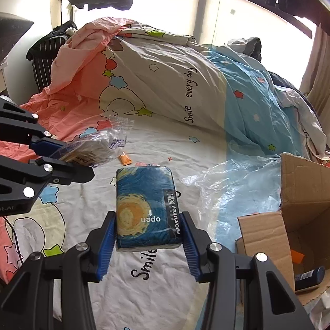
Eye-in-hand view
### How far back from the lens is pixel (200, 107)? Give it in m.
0.498m

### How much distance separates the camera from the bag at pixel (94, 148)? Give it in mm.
113mm

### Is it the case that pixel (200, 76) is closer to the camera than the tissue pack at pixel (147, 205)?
No

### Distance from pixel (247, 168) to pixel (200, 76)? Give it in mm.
320mm

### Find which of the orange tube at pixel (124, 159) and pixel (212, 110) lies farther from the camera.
Pixel (212, 110)

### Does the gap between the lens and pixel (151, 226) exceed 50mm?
Yes

